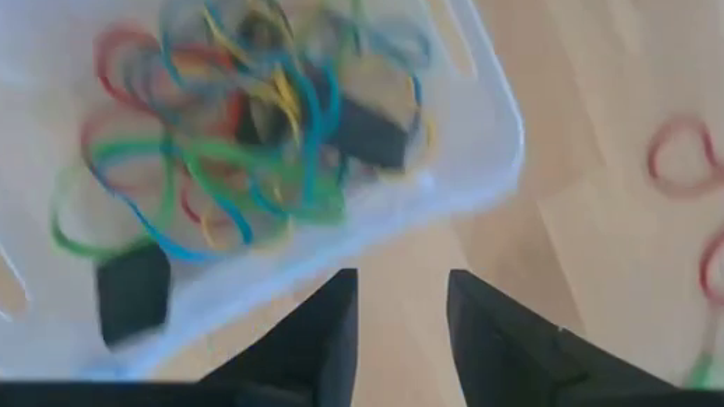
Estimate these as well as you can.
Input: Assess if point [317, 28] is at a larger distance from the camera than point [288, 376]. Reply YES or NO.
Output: YES
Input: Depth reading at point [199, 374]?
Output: around 235 millimetres
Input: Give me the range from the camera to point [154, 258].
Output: around 200 millimetres
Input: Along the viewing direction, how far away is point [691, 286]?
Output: around 272 millimetres
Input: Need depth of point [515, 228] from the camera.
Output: around 252 millimetres
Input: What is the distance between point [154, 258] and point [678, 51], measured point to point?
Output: around 294 millimetres
